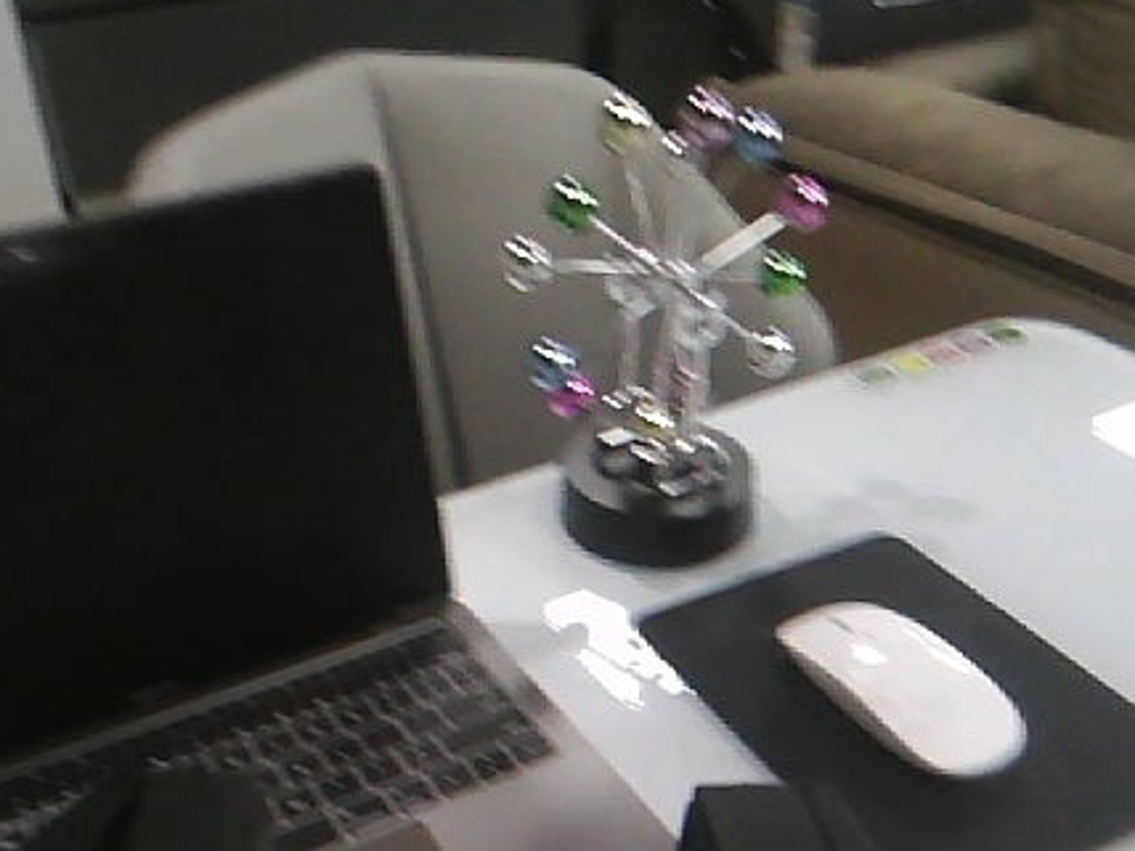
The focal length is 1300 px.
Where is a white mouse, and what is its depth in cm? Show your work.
Position in the image: (902, 682)
Endpoints: (810, 611), (1009, 765)
Apparent size = √((1009 - 810)² + (765 - 611)²) = 252 px
True size ≈ 11.2 cm
Depth = focal length × true size / apparent size = 1300 × 11.2 / 252 = 57.8 cm
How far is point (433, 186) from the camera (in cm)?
87.7
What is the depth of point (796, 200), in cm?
64.0
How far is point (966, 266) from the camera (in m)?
1.38
